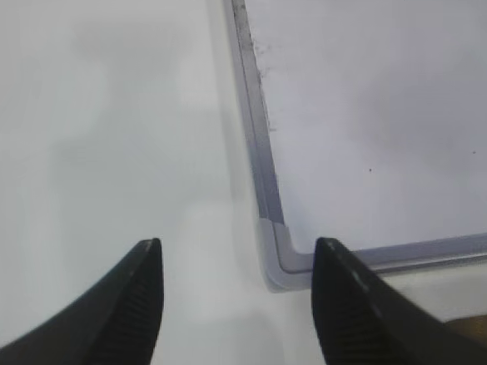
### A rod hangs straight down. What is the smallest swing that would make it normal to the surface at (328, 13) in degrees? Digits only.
1

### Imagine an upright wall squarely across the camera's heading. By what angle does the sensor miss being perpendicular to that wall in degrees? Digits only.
17

